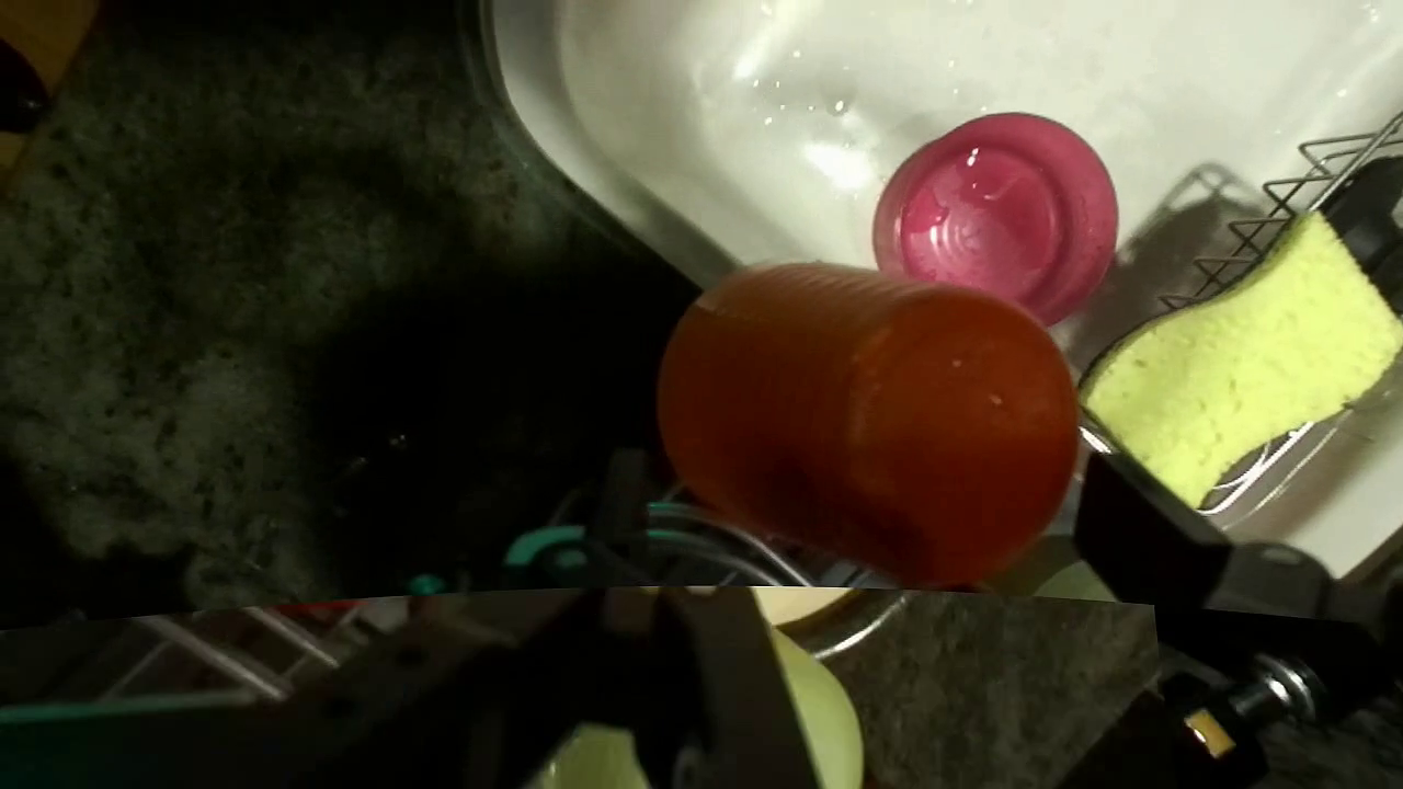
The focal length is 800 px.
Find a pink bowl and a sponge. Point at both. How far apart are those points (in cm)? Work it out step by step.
Pink bowl: pixel (999, 215), depth ≈ 47.6 cm
Sponge: pixel (1251, 352), depth ≈ 32.8 cm
Difference across the image ≈ 10.2 cm
Depth difference = 47.6 - 32.8 = 14.8 cm
Straight-line distance = √(difference across the image² + depth difference²) = √(10.2² + 14.8²) = 18.0 cm
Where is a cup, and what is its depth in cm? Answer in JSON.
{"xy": [878, 418], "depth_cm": 14.2}
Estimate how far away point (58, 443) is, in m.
0.31
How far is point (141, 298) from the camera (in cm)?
29.3
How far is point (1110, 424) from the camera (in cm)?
33.5
